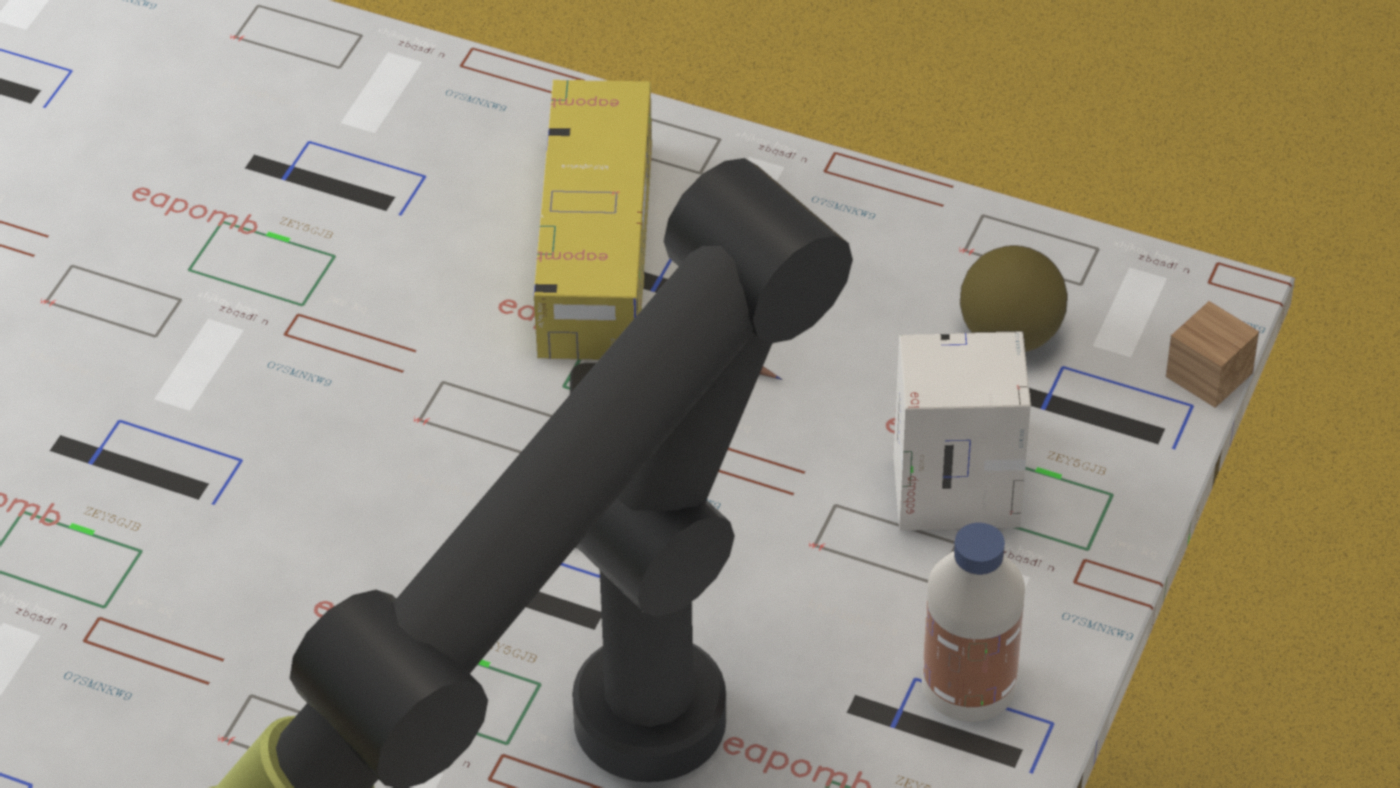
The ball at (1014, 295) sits 8.3ft from the camera.
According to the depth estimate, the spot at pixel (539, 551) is 6.7ft from the camera.
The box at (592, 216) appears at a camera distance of 8.5ft.
